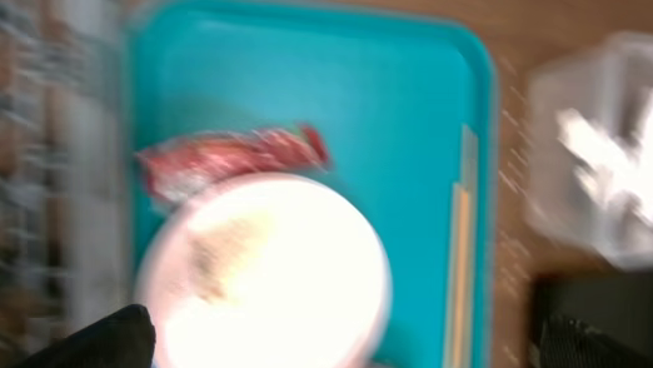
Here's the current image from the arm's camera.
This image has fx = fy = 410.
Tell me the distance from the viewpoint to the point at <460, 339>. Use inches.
15.5 in.
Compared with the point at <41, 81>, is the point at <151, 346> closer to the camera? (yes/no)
Yes.
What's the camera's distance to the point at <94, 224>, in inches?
7.9 in.
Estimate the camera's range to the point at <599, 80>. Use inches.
12.4 in.
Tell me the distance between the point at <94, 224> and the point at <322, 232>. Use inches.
6.6 in.
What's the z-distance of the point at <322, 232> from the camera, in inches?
12.9 in.
